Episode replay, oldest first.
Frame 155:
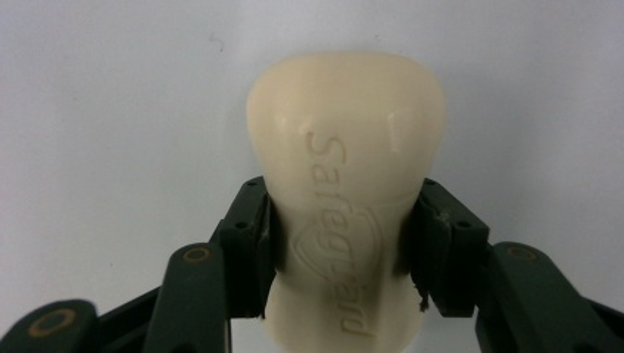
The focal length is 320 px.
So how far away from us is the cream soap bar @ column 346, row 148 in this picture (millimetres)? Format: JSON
{"estimate_mm": 70}
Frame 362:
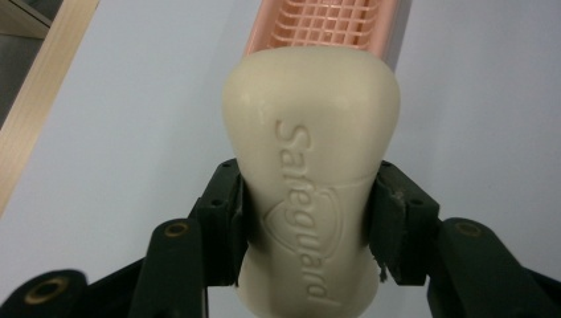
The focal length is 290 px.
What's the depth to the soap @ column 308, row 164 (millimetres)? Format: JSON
{"estimate_mm": 73}
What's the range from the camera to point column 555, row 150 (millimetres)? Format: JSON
{"estimate_mm": 162}
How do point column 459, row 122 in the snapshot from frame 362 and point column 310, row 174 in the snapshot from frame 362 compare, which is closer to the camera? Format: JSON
{"estimate": "point column 310, row 174 in the snapshot from frame 362"}
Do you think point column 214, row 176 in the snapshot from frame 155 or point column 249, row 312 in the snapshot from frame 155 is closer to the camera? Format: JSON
{"estimate": "point column 249, row 312 in the snapshot from frame 155"}
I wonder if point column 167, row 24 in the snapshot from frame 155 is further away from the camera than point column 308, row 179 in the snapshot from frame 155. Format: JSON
{"estimate": true}
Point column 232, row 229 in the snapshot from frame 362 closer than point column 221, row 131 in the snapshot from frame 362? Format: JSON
{"estimate": true}
